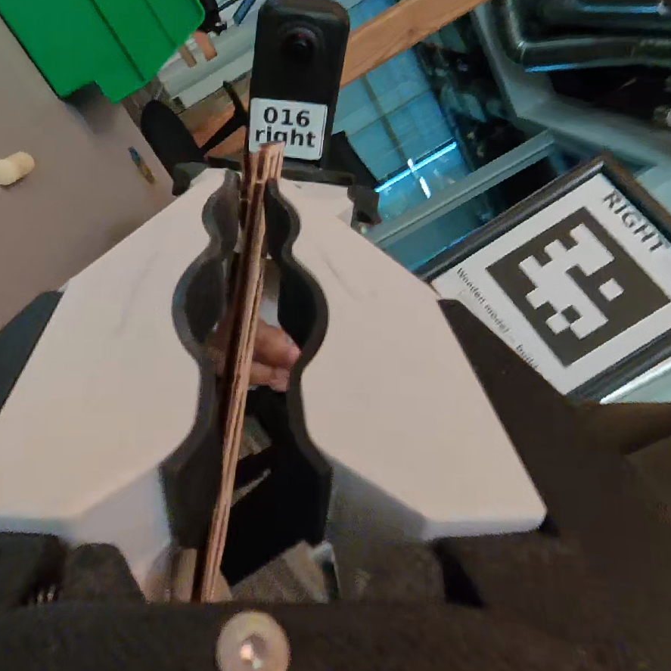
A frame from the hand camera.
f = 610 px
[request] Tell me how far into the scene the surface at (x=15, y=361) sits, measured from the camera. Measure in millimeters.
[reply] Roughly 80mm from the viewpoint.
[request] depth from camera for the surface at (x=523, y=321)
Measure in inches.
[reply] I'd say 31.3in.
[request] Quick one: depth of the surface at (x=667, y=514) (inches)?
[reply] Roughly 12.4in from the viewpoint.
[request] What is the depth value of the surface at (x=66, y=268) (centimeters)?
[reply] Roughly 23.9cm from the viewpoint.
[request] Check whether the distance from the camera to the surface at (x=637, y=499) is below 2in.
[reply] no
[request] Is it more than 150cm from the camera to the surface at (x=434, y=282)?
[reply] no
